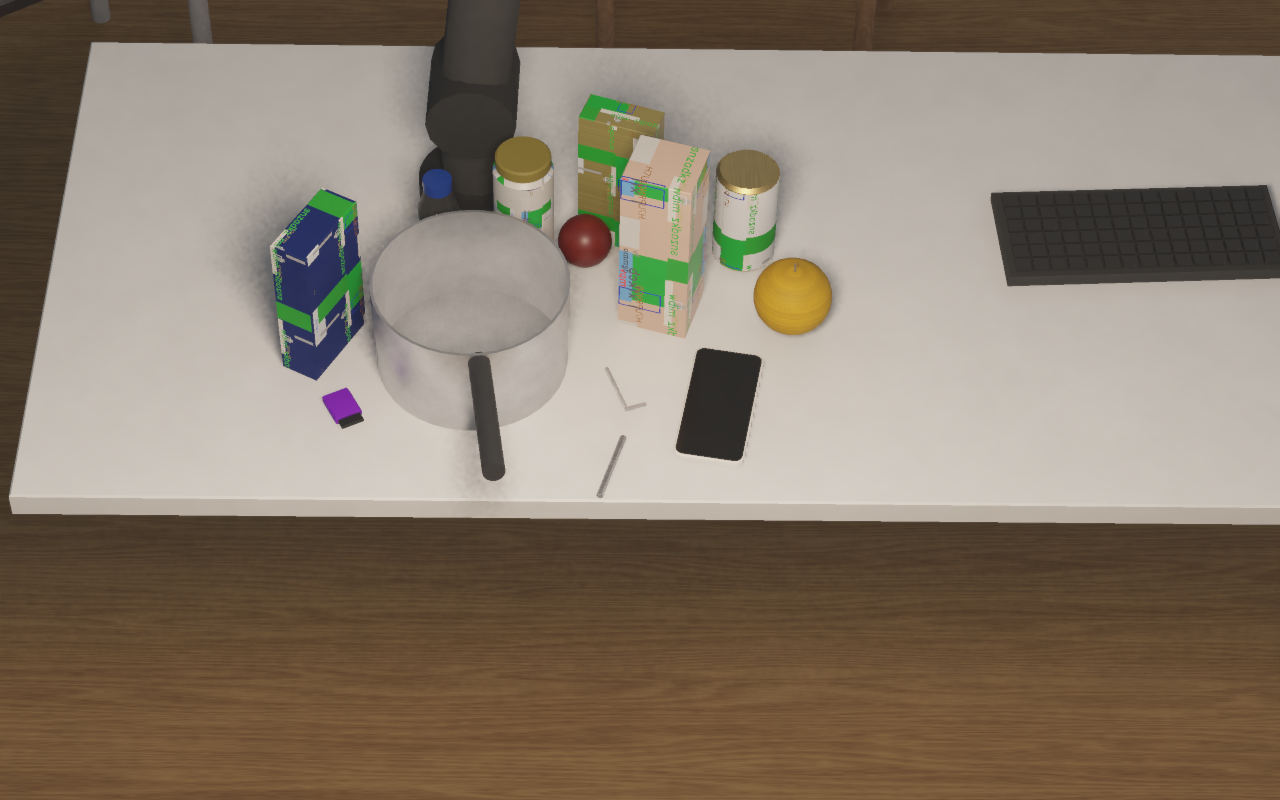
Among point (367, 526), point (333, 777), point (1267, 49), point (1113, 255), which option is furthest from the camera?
point (1267, 49)

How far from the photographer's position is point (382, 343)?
285.2 centimetres

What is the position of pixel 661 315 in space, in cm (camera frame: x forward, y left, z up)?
(295.0, -2.2, 8.7)

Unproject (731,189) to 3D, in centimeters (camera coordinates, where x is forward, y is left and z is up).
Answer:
(294.3, -9.4, 21.6)

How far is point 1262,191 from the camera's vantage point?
3105mm

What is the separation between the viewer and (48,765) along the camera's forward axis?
361.0 cm

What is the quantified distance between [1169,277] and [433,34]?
180.0 centimetres

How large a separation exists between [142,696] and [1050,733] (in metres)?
1.163

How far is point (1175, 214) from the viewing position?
307.7cm

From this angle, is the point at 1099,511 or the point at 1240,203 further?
the point at 1240,203

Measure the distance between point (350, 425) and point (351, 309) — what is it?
129mm

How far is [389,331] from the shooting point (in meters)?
2.817

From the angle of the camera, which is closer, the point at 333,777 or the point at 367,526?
the point at 333,777

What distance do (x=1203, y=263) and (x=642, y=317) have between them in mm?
598

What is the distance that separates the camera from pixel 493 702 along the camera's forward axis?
368.7 centimetres

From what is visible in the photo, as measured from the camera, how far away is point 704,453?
2853mm

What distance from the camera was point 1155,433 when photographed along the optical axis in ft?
9.491
